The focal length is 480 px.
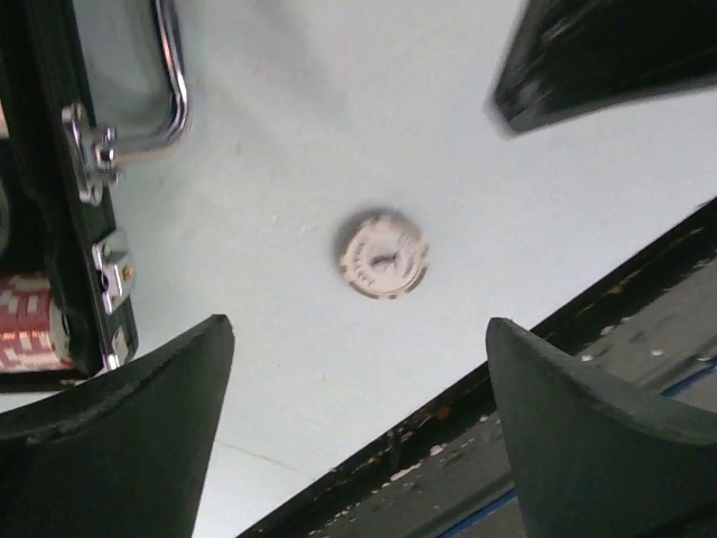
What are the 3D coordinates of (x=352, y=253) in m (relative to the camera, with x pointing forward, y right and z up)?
(0.222, -0.003, 0.007)

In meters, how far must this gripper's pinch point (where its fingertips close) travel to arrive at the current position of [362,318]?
0.087

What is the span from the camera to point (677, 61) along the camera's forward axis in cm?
9.6

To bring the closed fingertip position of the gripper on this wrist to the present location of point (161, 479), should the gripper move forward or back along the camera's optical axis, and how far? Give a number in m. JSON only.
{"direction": "back", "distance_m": 0.051}

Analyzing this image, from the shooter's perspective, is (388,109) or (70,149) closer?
(70,149)

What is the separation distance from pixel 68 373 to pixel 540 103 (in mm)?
201

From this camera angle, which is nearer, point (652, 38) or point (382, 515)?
point (652, 38)

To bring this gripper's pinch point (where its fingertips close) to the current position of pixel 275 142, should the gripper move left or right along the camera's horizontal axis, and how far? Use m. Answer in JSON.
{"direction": "left", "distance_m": 0.034}

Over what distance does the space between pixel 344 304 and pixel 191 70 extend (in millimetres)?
120

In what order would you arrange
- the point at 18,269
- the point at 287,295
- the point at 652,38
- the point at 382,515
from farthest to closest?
1. the point at 382,515
2. the point at 287,295
3. the point at 18,269
4. the point at 652,38

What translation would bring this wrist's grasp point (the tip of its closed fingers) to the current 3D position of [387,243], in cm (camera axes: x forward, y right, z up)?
(7.2, 1.4, 3.0)

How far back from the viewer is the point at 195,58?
0.611 ft

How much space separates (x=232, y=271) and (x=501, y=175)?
129 millimetres

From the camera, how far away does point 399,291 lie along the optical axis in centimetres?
23.2

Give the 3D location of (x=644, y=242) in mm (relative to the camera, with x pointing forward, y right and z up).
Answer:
(230, 139, 13)

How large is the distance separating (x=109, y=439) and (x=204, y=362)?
4.6 centimetres

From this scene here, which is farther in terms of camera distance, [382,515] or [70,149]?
[382,515]

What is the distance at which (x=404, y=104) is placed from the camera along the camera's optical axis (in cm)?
19.8

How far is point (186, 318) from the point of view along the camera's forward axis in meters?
0.230

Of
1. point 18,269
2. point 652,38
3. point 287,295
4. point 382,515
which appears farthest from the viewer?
point 382,515

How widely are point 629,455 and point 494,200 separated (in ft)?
0.523

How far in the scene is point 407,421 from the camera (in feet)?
0.876

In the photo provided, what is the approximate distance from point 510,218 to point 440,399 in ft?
0.348

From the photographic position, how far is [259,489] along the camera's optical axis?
276 mm

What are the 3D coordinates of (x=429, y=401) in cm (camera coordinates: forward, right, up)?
(26.1, 3.9, -7.2)

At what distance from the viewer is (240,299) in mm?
228

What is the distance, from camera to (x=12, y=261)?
188 millimetres
